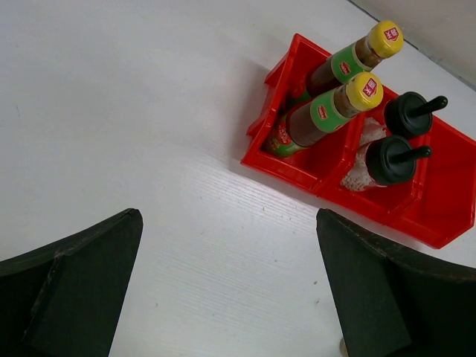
**Question:** Sideways, where's the black knobbed lid at (409,117) compared to the fingertips? I need it in centimetres.
**Answer:** Right: 22.9 centimeters.

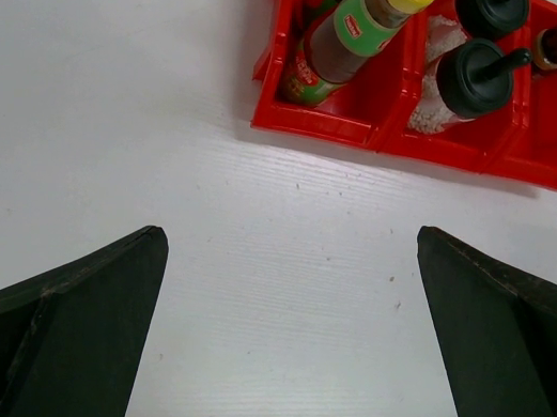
**Question:** Sideways, where's the red tray at (547,137) compared to the fingertips? I need it in centimetres.
**Answer:** Right: 28.6 centimeters.

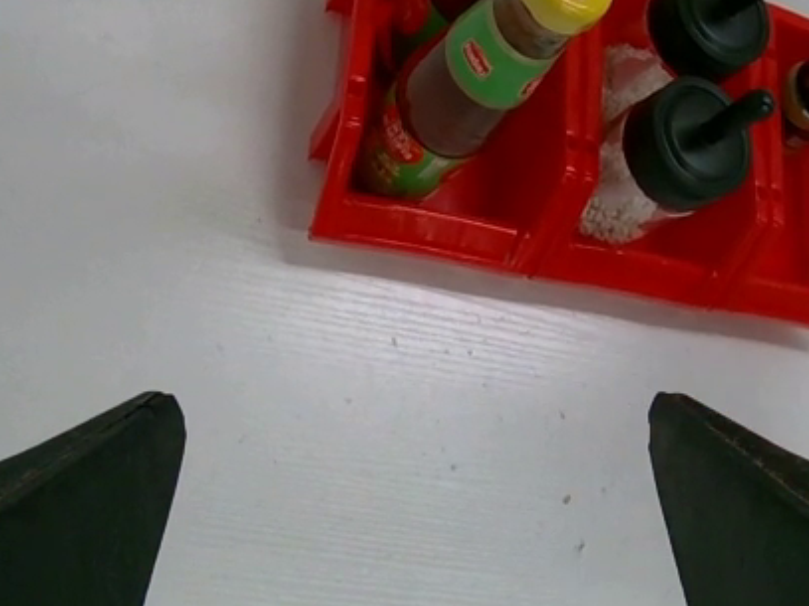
**Question:** Sideways, where's the black knobbed lid at (706,18) compared to the fingertips? I need it in centimetres.
**Answer:** Right: 14.0 centimeters.

